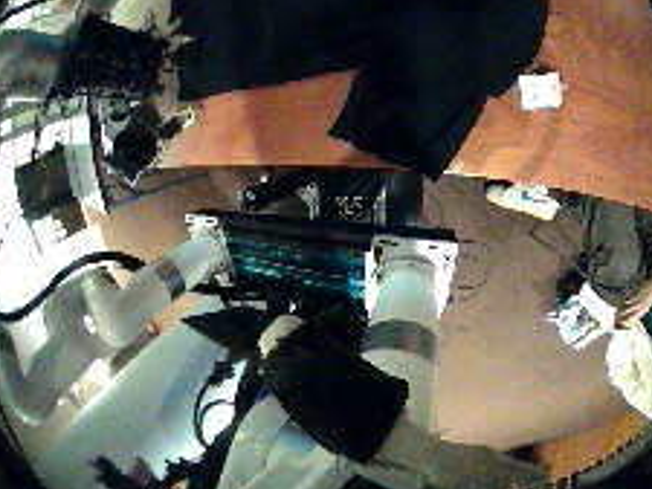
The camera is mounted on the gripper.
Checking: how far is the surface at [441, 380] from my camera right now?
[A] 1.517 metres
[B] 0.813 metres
[A]
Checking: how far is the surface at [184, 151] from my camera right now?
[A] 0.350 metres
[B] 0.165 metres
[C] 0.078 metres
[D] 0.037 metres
[A]
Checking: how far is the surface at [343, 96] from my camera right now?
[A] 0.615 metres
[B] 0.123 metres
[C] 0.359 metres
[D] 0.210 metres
[D]
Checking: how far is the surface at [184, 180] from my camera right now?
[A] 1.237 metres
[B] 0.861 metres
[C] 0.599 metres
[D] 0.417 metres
[A]
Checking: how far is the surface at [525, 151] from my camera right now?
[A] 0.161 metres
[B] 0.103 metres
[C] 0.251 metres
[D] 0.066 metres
[A]
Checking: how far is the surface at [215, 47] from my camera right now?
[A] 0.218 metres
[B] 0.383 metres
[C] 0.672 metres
[A]
